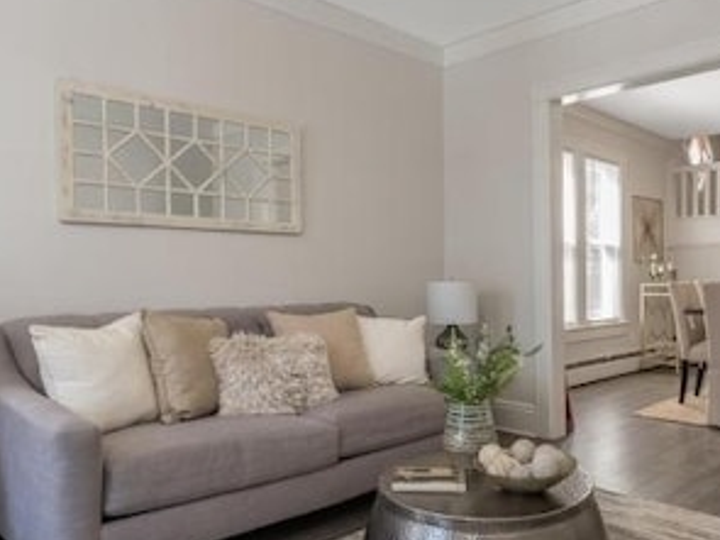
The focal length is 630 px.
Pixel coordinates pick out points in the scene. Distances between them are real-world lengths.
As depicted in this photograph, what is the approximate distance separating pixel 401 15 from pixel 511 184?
131 centimetres

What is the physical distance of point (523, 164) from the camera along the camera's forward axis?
13.5 ft

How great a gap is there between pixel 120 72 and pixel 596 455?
129 inches

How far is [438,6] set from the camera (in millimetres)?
3980

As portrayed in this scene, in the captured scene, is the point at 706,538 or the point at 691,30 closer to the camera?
the point at 706,538

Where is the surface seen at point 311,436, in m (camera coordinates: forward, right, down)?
(2.61, -0.18, 0.68)

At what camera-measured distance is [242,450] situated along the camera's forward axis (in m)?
2.42

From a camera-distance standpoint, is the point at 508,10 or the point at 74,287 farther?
the point at 508,10

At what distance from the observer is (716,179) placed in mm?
7009

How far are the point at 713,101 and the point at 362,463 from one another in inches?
209

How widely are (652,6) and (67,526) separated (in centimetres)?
371

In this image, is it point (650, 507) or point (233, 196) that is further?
point (233, 196)

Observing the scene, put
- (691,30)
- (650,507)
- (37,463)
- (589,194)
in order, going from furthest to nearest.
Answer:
(589,194)
(691,30)
(650,507)
(37,463)

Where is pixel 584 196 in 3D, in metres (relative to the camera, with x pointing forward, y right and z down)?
(6.24, 2.35, -0.75)

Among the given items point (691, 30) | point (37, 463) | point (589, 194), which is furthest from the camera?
point (589, 194)

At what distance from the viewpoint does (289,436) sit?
8.37 ft

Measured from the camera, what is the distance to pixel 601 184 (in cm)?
660

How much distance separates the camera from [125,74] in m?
3.27

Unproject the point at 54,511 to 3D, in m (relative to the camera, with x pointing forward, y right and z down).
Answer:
(2.04, -0.90, 0.74)

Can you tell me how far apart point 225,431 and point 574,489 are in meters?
1.31

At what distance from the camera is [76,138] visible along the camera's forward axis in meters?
3.13

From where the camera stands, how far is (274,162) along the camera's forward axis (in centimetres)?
379

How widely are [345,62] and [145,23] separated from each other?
49.2 inches
